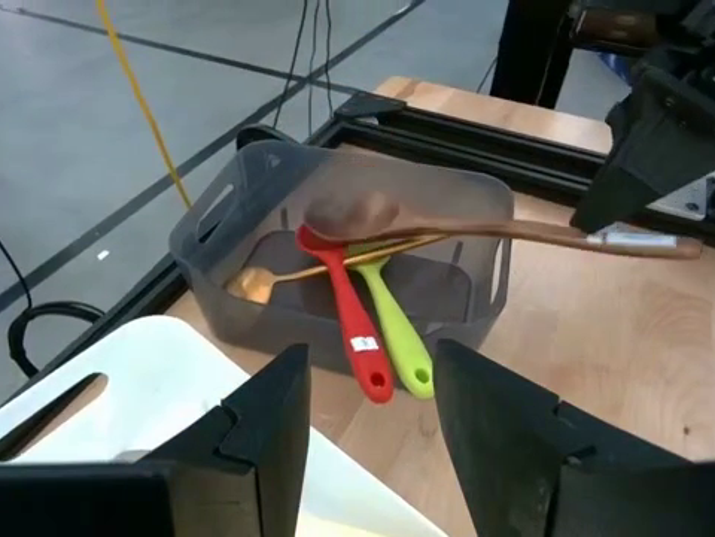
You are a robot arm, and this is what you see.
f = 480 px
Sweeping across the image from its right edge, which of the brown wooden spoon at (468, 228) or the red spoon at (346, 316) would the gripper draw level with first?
the brown wooden spoon
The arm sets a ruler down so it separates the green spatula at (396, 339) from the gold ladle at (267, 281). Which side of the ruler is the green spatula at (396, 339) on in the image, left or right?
right
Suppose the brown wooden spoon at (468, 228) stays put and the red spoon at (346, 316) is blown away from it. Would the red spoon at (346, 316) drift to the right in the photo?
no
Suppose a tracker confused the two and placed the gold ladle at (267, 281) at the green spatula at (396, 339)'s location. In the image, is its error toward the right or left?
right
